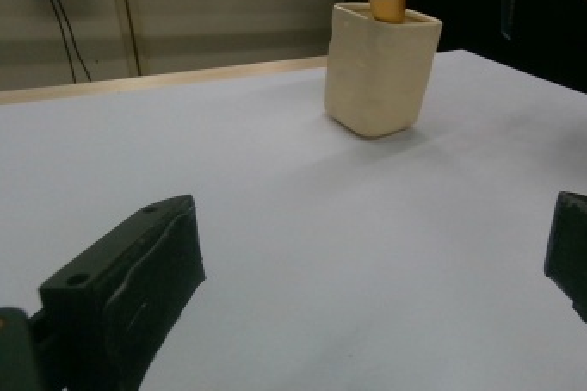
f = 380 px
The holder located at [381, 69]: how wide? Roughly is fine. Tell me briefly. Answer: Something like 9 cm.
What's the z-distance of the holder located at [381, 69] from the camera? Roughly is fine. Tell me briefly. Answer: Roughly 32 cm from the viewpoint.
